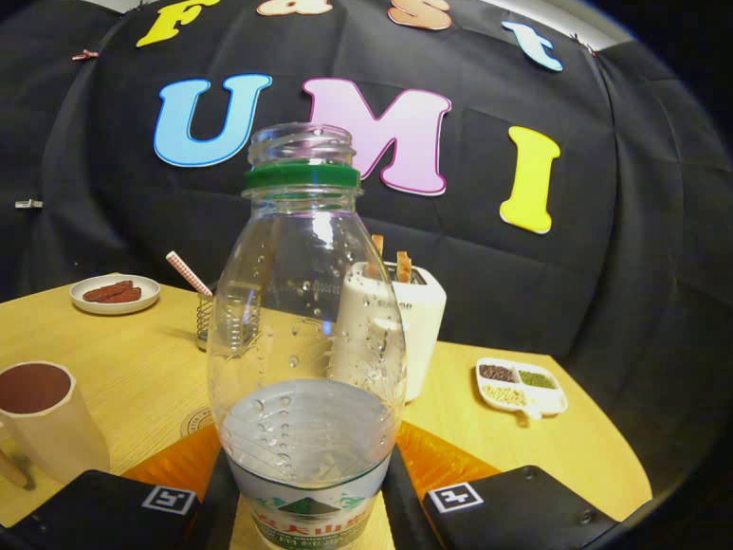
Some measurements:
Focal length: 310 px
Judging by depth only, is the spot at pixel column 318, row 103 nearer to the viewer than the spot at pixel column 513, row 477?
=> nope
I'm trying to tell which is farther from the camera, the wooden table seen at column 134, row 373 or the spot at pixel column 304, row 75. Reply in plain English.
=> I'd go with the spot at pixel column 304, row 75.
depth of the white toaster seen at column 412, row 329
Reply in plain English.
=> Roughly 13.4 inches.
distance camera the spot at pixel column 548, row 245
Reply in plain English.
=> The spot at pixel column 548, row 245 sits about 25.7 inches away.
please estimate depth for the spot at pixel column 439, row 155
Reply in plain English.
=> About 24.6 inches from the camera.
